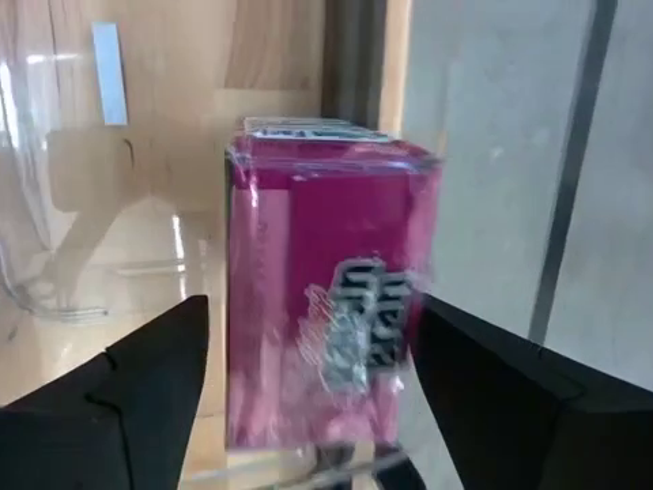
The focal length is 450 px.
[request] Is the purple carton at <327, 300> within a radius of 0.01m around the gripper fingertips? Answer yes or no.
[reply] No
